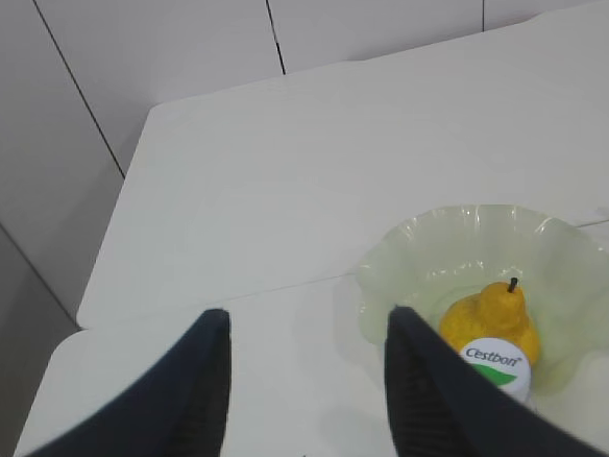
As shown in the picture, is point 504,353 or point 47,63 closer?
point 504,353

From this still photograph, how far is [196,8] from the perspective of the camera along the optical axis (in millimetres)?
935

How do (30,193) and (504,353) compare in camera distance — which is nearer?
(504,353)

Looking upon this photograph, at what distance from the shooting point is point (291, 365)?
486 mm

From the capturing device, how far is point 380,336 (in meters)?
0.433

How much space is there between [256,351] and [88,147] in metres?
0.771

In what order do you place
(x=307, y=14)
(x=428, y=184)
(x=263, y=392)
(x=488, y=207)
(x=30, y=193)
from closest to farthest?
(x=263, y=392) → (x=488, y=207) → (x=428, y=184) → (x=307, y=14) → (x=30, y=193)

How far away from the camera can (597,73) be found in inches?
31.03

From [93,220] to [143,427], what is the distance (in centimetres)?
122.7

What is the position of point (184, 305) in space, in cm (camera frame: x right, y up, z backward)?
(-13.5, -8.6, -57.7)

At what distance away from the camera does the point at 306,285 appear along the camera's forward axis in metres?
0.562

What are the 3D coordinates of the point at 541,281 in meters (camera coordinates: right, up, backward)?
(0.222, -0.049, -0.489)

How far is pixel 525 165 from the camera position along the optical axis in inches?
25.58

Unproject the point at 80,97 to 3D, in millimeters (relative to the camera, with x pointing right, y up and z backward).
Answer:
(-448, 262, -1019)

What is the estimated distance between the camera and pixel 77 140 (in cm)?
107.5

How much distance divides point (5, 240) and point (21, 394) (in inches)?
13.78

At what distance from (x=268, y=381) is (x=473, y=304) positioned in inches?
7.75

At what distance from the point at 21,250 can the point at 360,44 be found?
3.030 ft

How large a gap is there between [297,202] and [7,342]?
2.779ft

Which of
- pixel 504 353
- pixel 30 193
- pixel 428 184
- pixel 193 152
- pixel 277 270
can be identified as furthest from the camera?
pixel 30 193

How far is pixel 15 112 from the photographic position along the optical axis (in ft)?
3.348

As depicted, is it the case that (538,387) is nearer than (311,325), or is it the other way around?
(538,387)

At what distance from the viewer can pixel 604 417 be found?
0.394m
